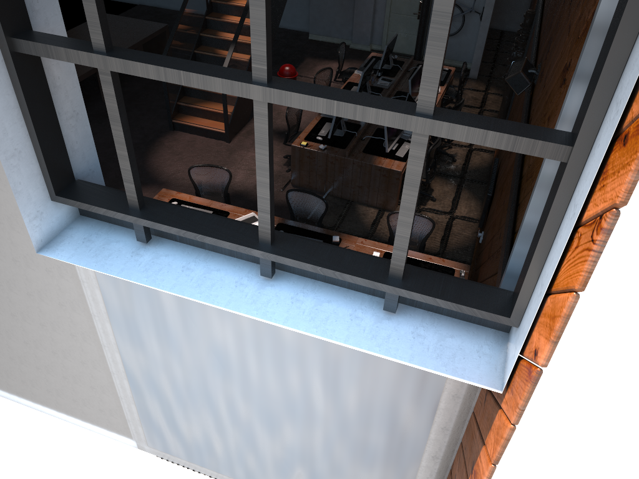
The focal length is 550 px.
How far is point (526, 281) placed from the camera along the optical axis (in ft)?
7.01

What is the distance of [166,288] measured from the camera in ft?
8.76

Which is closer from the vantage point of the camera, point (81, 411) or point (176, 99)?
point (81, 411)

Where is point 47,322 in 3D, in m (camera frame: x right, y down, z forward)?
(-2.20, 0.67, 4.46)

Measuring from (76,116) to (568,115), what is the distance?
2.33 m

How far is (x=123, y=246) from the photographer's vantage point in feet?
9.47

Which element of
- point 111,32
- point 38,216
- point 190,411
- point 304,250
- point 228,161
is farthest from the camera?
point 111,32

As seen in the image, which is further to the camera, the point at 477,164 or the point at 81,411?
the point at 477,164

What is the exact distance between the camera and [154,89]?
11.3 meters

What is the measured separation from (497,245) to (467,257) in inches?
119

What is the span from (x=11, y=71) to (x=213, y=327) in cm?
198

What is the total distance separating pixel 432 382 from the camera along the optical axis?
3.30 m

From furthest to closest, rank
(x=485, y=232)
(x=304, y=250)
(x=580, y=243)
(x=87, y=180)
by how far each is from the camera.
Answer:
(x=485, y=232) > (x=87, y=180) > (x=304, y=250) > (x=580, y=243)

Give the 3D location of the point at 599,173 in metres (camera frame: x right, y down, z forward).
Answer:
(0.82, -0.19, 1.62)

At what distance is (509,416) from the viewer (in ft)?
6.76

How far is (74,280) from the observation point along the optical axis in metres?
3.95

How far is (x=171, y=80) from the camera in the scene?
2160mm

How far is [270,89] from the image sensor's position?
204 centimetres

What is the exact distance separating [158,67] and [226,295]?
1.08m

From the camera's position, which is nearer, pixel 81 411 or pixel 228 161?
pixel 81 411

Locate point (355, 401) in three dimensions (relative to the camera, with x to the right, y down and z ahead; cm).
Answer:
(24, 108, 369)

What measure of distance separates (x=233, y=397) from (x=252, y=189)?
5.00m

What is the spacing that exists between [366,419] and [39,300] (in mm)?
2658
